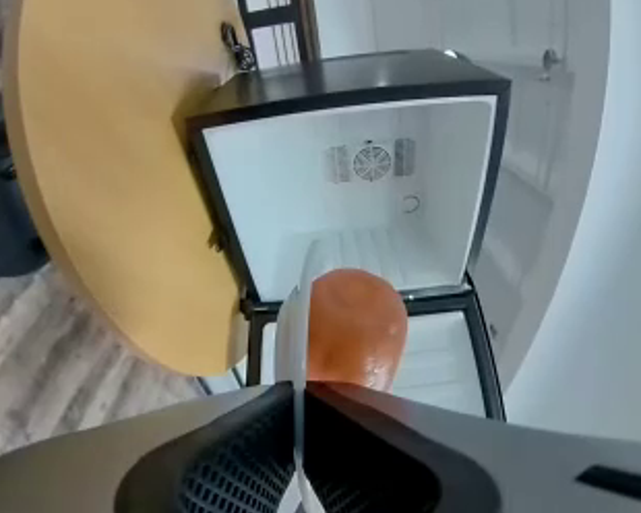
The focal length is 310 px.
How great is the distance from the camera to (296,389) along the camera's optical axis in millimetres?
107

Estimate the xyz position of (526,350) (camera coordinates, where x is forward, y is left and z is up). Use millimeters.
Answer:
(2101, -1532, -718)

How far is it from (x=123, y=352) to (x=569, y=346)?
2.949 m

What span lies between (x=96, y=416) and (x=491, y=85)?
1448 millimetres

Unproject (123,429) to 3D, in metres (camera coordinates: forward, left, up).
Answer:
(0.072, 0.053, -0.049)

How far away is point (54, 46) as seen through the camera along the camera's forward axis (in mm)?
173

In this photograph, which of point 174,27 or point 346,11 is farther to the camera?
point 346,11

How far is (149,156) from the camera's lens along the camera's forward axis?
13.23 inches

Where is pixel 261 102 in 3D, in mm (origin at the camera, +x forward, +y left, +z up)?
(378, 76, 204)

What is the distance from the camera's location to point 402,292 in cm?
62.4

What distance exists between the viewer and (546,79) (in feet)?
7.774

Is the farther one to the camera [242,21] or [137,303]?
[242,21]

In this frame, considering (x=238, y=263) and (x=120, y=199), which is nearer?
(x=120, y=199)

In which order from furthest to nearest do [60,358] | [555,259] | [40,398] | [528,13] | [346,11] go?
[346,11]
[528,13]
[555,259]
[60,358]
[40,398]

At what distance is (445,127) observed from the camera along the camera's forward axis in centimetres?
54.3

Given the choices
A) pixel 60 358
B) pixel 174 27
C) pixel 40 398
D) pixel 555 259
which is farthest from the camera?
pixel 555 259

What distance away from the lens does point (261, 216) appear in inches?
25.77

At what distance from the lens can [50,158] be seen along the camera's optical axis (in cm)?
18.8

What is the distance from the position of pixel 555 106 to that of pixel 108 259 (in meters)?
3.506

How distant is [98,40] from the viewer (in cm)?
22.6

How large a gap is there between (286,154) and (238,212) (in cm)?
20.7

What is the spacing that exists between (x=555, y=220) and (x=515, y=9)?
2.531m

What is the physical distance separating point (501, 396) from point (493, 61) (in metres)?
3.888
